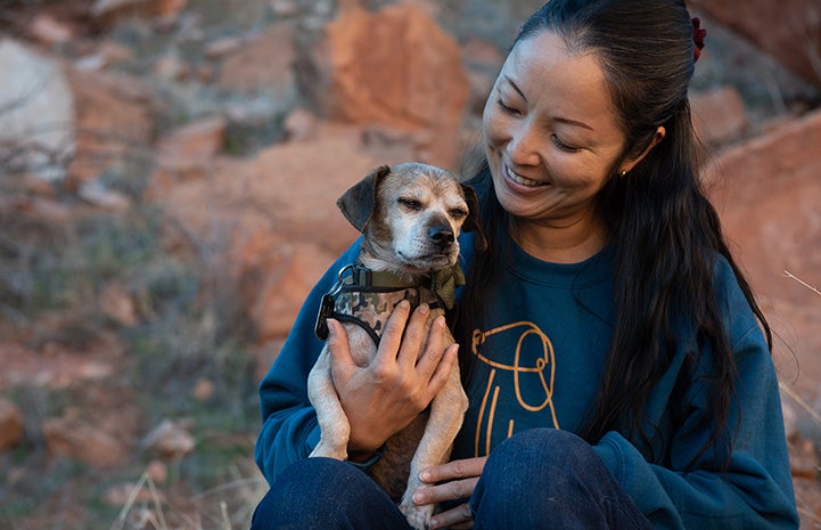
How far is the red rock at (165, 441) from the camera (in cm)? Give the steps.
Endpoints: (155, 454), (185, 427)
Physical span ≈ 27.4 cm
Apparent span = √((185 − 155)² + (454 − 427)²) = 40 px
Focal length ≈ 910 px
Depth = focal length × physical span / apparent span = 910 × 27.4 / 40 = 623.4 cm
